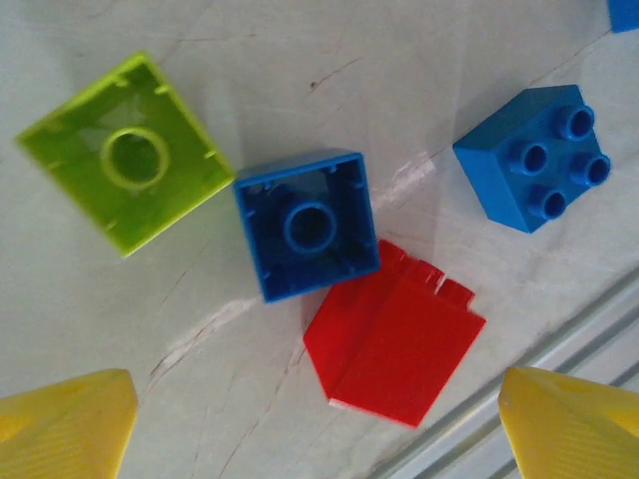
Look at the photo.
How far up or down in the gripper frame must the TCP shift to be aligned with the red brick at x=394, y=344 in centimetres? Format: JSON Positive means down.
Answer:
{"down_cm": -0.2}
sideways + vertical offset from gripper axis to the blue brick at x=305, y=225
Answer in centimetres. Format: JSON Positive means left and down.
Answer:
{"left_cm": 0.3, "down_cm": -2.9}
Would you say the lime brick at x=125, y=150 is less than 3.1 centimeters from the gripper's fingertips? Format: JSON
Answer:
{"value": false}
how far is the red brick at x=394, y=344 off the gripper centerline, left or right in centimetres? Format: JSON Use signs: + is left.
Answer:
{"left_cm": -2.1}
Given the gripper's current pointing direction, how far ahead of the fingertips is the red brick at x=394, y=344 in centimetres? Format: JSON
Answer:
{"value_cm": 1.3}
